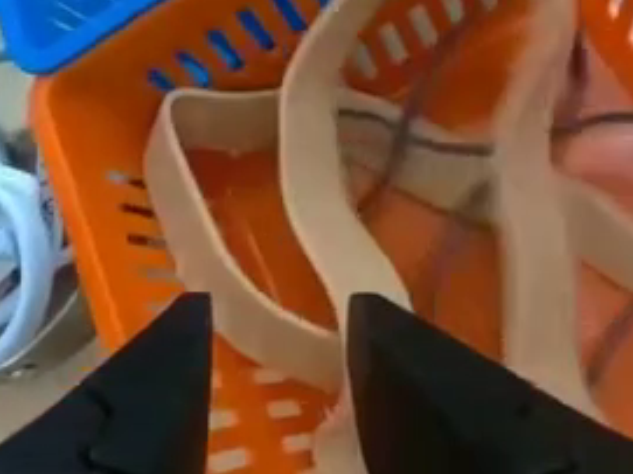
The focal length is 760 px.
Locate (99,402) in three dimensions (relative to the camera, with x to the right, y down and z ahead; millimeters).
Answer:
(-20, 15, 69)

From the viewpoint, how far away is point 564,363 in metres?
0.140

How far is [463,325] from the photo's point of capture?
0.528 feet

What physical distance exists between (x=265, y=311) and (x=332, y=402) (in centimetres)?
3.4

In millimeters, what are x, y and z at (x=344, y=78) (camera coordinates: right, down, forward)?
(5, -33, 159)

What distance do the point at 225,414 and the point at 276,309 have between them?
2.1cm

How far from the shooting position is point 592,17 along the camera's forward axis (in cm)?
15.5

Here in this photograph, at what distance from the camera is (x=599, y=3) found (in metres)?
0.151

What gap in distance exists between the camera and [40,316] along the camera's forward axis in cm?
12.3

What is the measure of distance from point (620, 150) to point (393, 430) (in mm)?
94

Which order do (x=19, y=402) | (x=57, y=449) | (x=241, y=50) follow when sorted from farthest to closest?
(x=19, y=402) > (x=241, y=50) > (x=57, y=449)

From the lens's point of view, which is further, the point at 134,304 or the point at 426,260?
the point at 426,260

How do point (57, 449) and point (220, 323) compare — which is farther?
point (220, 323)

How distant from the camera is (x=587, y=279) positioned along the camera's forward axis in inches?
6.13

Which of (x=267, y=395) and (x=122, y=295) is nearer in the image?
(x=122, y=295)

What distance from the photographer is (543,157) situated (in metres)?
0.138

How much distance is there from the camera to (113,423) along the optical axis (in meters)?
0.065

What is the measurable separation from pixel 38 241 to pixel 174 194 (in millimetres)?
31

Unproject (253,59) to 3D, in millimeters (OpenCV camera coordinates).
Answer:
(-13, -36, 150)

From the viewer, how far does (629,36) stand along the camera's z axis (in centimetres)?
14.7

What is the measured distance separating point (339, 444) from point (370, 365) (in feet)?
0.190

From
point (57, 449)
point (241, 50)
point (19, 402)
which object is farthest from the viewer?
point (19, 402)
